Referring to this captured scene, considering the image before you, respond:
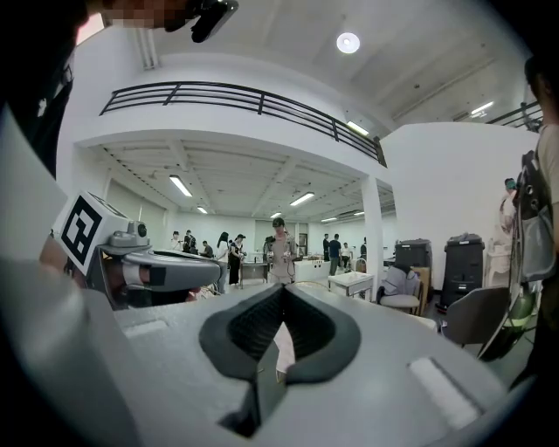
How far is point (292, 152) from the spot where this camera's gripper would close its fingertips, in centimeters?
196.4

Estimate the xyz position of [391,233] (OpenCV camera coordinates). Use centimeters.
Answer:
(451.1, 57.8, 456.1)

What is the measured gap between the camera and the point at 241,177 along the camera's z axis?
2.95 m

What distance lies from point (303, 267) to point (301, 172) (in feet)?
10.62

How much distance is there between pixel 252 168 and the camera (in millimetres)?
2578

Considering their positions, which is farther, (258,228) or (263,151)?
(258,228)

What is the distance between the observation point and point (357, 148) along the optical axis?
252.9 cm

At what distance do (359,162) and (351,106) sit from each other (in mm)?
2655

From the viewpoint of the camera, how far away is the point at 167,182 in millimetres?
2831

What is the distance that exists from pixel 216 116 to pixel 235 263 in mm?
3570

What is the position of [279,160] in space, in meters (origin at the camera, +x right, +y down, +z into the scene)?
(-0.079, -1.110, 2.326)

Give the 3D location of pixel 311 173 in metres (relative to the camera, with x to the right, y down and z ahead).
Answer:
(0.630, -1.043, 2.829)

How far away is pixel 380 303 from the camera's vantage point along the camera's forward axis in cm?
110.5

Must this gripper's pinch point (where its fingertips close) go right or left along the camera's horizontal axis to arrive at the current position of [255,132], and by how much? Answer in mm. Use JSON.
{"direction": "left", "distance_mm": 354}

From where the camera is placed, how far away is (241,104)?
1.70 metres

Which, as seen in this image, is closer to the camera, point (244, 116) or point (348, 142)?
point (244, 116)

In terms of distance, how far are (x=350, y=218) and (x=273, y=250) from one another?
5104 millimetres

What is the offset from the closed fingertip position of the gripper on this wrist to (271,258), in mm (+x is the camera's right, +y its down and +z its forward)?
(-185, 571, 1930)

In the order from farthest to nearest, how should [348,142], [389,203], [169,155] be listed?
[389,203]
[348,142]
[169,155]

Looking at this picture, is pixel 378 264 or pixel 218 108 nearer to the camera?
pixel 218 108

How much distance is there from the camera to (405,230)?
2179mm

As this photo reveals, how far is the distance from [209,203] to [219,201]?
1.583ft

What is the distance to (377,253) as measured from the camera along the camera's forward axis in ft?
6.51

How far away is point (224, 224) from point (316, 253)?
4.32 meters

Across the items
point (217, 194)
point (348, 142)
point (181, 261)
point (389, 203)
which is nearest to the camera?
point (181, 261)

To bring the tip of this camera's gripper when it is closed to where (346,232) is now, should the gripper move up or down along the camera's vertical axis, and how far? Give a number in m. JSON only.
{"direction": "down", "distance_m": 0.565}

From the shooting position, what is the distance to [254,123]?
4.997ft
